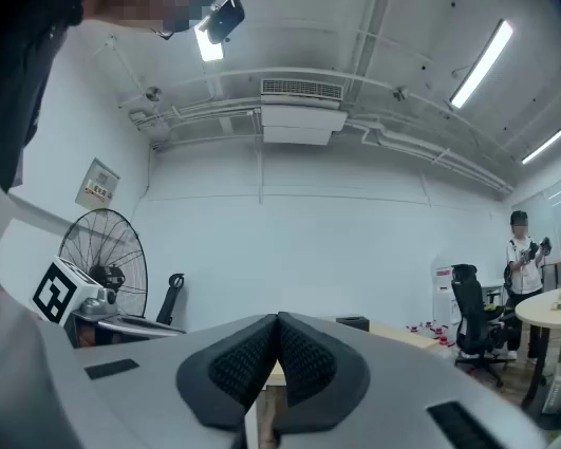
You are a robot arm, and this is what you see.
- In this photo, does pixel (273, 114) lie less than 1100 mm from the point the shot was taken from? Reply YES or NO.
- NO
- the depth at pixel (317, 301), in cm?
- 152.7 cm
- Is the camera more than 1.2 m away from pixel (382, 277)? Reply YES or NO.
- YES
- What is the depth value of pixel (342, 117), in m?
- 1.593 m
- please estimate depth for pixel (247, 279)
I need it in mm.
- 1606 mm
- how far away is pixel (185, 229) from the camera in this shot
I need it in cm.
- 178.8 cm
